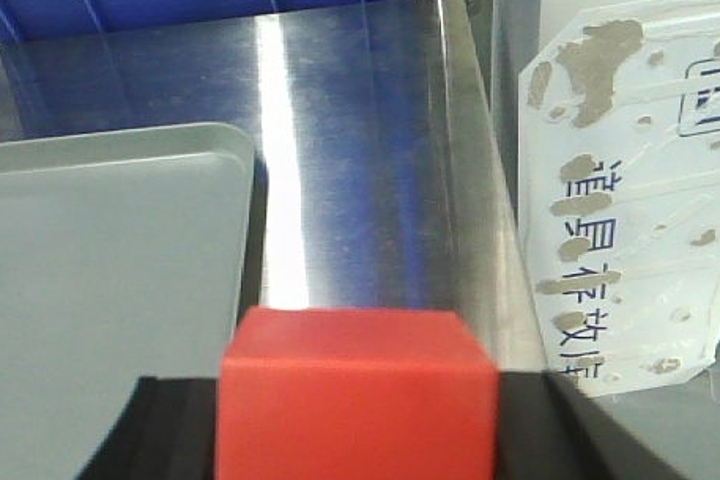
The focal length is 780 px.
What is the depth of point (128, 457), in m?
0.093
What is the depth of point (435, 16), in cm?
53.0
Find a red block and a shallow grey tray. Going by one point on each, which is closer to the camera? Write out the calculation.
Red block: at (356, 443), depth ≈ 9.2 cm
Shallow grey tray: at (24, 277), depth ≈ 39.7 cm
Compare the depths: 9.2 < 39.7
Closer to the camera: red block
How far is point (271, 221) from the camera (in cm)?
40.7
